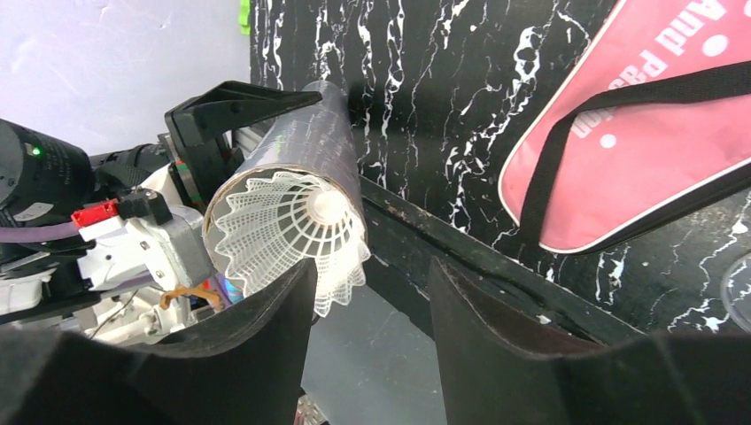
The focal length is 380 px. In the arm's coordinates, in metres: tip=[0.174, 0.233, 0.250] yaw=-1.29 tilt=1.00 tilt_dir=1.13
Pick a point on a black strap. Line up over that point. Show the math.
Black strap: pixel (723, 81)
Going straight down, the gripper lands at: (597, 192)
Error right in the picture ≈ 0.058 m
Error up in the picture ≈ 0.076 m
Picture right, in the arm's axes = (cos(yaw), sin(yaw)) = (cos(-1.29), sin(-1.29)) = (0.277, -0.961)
Picture up, in the arm's axes = (-sin(yaw), cos(yaw)) = (0.961, 0.277)
Move = error right * picture right + error up * picture up = 0.058 * (0.277, -0.961) + 0.076 * (0.961, 0.277) = (0.089, -0.035) m
New position = tip + move = (0.174, 0.233) + (0.089, -0.035) = (0.263, 0.198) m
Distance to move = sqrt(0.089^2 + (-0.035)^2) = 0.096 m
Lined up to begin with (within 0.02 m)? 0.096 >= 0.02, so no
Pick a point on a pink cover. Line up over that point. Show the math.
Pink cover: pixel (650, 150)
Going straight down, the gripper lands at: (597, 192)
Error right in the picture ≈ 0.028 m
Error up in the picture ≈ 0.032 m
Picture right, in the arm's axes = (cos(yaw), sin(yaw)) = (cos(-1.29), sin(-1.29)) = (0.277, -0.961)
Picture up, in the arm's axes = (-sin(yaw), cos(yaw)) = (0.961, 0.277)
Move = error right * picture right + error up * picture up = 0.028 * (0.277, -0.961) + 0.032 * (0.961, 0.277) = (0.039, -0.018) m
New position = tip + move = (0.174, 0.233) + (0.039, -0.018) = (0.213, 0.215) m
Distance to move = sqrt(0.039^2 + (-0.018)^2) = 0.043 m
Lined up to begin with (within 0.02 m)? 0.043 >= 0.02, so no
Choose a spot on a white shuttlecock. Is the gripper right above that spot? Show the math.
White shuttlecock: pixel (293, 221)
Going straight down, the gripper lands at: (597, 192)
Error right in the picture ≈ -0.056 m
Error up in the picture ≈ 0.007 m, ignoring height (the point only appears below the landing spot because of the viewpoint)
Picture right, in the arm's axes = (cos(yaw), sin(yaw)) = (cos(-1.29), sin(-1.29)) = (0.277, -0.961)
Picture up, in the arm's axes = (-sin(yaw), cos(yaw)) = (0.961, 0.277)
Move = error right * picture right + error up * picture up = -0.056 * (0.277, -0.961) + 0.007 * (0.961, 0.277) = (-0.009, 0.056) m
New position = tip + move = (0.174, 0.233) + (-0.009, 0.056) = (0.165, 0.289) m
Distance to move = sqrt((-0.009)^2 + 0.056^2) = 0.057 m
Lined up (within 0.02 m)? 0.057 >= 0.02, so no
